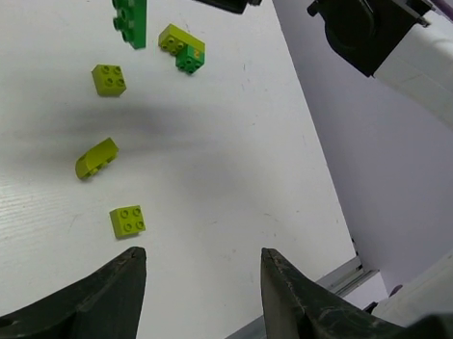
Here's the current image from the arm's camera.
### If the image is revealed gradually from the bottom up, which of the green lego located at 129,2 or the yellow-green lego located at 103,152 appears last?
the green lego

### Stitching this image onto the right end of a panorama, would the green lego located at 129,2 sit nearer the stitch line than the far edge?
yes

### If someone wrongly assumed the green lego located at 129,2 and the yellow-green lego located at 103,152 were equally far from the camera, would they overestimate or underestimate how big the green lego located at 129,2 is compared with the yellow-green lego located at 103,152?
overestimate

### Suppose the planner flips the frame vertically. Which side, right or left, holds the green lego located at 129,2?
left

